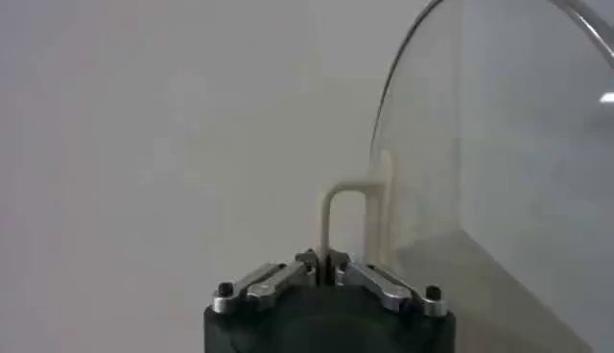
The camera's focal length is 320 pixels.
Q1. What's the z-distance of the spot at pixel x=173, y=64 from the camera? Report lengths in centimeters. Roughly is fine.
A1. 56 cm.

Q2. Looking at this photo, what's the depth of the spot at pixel x=65, y=47? Report lengths in centimeters. Roughly is fine.
A2. 57 cm.

Q3. How far into the scene is the spot at pixel x=29, y=85, counting from the camera? Report lengths in centimeters. Roughly is fine.
A3. 60 cm.

Q4. Estimate how far the spot at pixel x=65, y=47 lies from the spot at pixel x=313, y=27 in the physical scene. Report lengths in centimeters. Roughly is fine.
A4. 45 cm.

